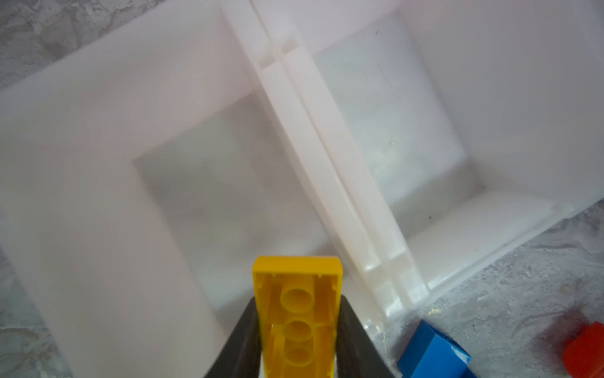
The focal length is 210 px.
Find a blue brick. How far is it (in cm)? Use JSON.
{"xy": [433, 357], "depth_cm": 14.8}
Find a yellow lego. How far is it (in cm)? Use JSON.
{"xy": [296, 284], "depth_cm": 7.8}
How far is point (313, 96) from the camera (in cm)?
8.0
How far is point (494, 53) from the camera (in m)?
0.114
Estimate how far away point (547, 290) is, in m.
0.167
